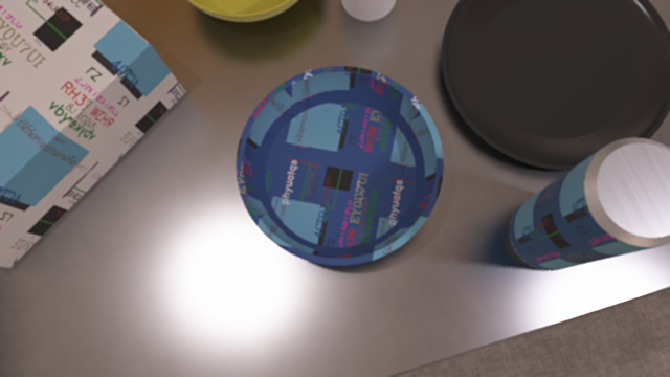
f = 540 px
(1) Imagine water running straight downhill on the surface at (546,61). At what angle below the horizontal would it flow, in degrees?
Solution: 0
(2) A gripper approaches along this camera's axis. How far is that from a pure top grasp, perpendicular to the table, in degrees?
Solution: 14
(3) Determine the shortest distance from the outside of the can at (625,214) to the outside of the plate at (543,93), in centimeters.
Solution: 1.7
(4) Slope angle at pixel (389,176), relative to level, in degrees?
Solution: 0
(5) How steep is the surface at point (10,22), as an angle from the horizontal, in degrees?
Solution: 0
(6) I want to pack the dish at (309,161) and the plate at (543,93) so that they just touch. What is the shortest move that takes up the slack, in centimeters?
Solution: 3.0
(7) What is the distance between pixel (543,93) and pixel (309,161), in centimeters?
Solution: 18.2
